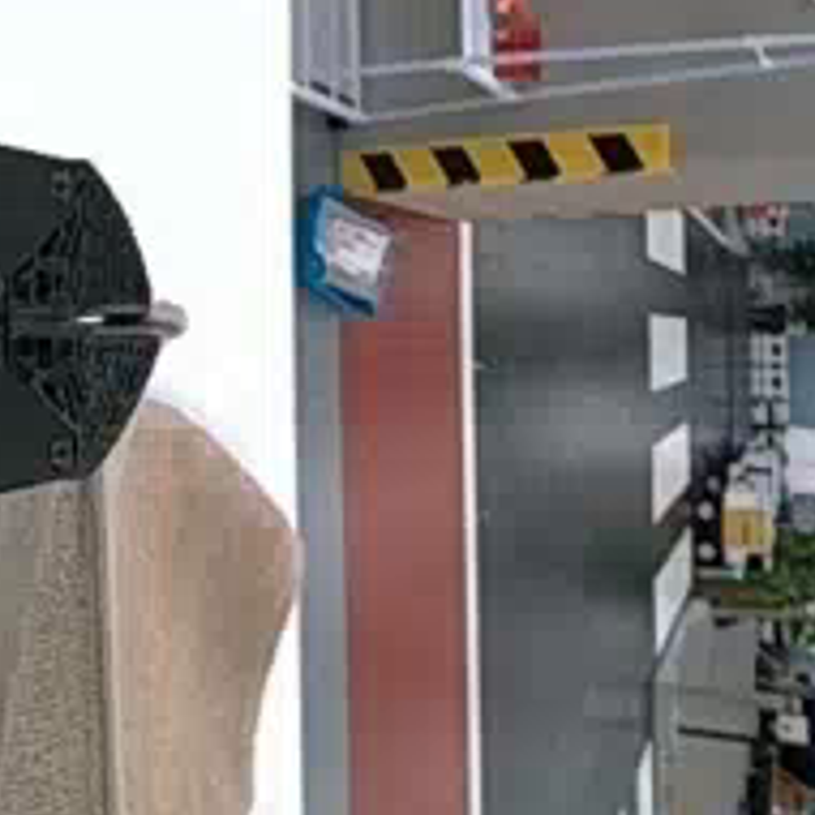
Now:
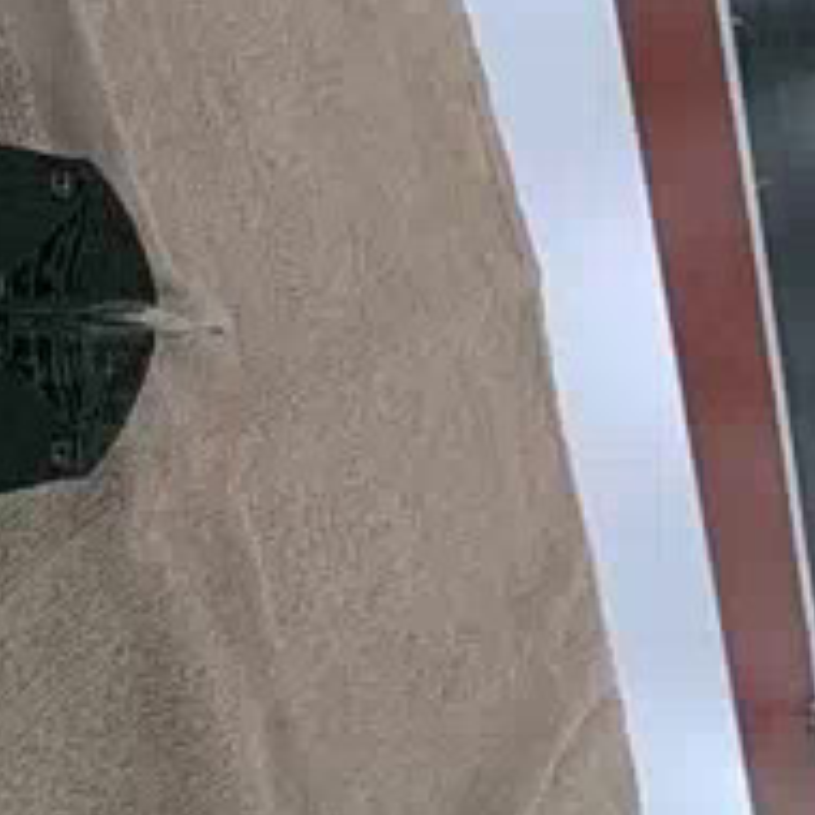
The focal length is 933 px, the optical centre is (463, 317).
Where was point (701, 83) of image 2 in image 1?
[438, 419]
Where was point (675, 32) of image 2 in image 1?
[421, 372]
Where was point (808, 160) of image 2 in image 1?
[528, 492]
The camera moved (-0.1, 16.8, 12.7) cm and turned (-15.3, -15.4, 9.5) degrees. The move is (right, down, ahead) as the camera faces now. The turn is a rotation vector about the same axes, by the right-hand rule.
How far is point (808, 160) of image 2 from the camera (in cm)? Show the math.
In image 1: (528, 492)
Lens distortion: small
Without the rotation = (528, 492) rotated by (15.3, 15.4, -9.5) degrees = (798, 208)
Parallax in y = 208 - 160 = 48 px
Pixels from centre = 208 - 317 = -109 px
Depth = (focal length · move down - pixels from centre · move ahead) / parallax = (933 · 16.8 - (-109) · 12.7) / 48 = (15674.4 - (-1384.3)) / 48 = 17058.7 / 48 = 355.4 cm
